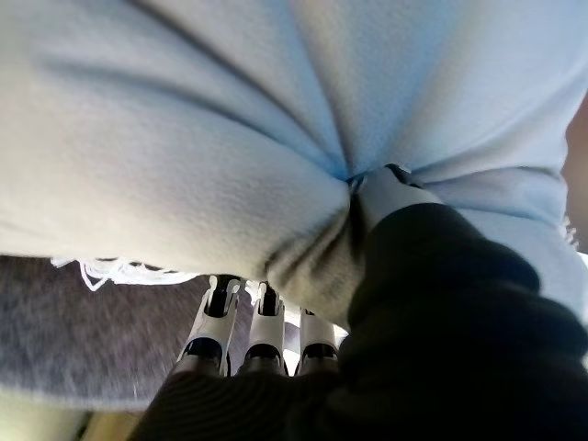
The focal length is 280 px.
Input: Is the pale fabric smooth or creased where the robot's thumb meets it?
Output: Creased and bunched up
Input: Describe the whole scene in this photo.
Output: A robot hand with white and black fingers and a dark, ribbed covering is gripping a pale blue fabric item. The fabric is bunched into creases where it is pinched, and some white fringe or threads show along its edge. A fuzzy grey surface is visible behind it.
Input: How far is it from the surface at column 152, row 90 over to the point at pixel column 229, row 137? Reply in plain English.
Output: My estimate is 2.2 cm.
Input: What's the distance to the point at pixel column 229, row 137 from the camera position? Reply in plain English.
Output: Its depth is about 7.5 cm.
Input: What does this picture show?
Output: It shows a close view of a robot hand pinching a piece of pale blue fabric above a grey surface.
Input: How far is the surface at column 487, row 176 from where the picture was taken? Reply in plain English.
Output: The depth is 11.3 cm.
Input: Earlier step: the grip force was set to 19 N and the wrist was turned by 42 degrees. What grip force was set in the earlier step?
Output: The grip force was set to 19 N.
